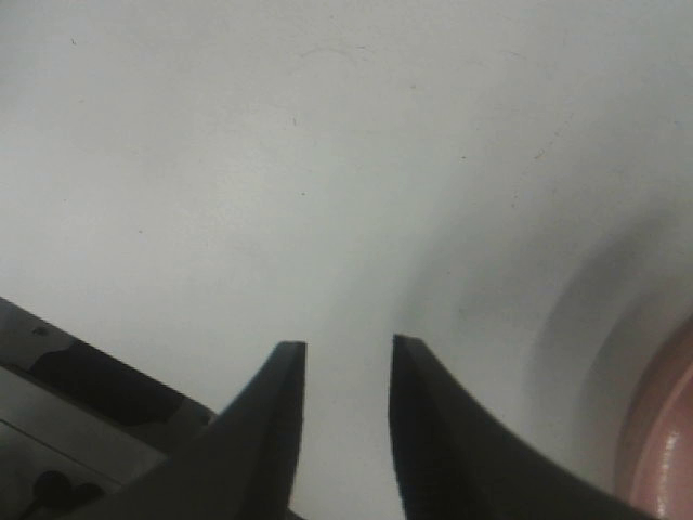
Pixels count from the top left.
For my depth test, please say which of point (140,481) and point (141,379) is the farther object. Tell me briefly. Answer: Point (141,379).
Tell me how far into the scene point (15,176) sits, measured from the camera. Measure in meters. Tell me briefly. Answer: 0.244 metres or so.
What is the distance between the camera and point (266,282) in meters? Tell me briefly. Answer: Close to 0.241 metres.
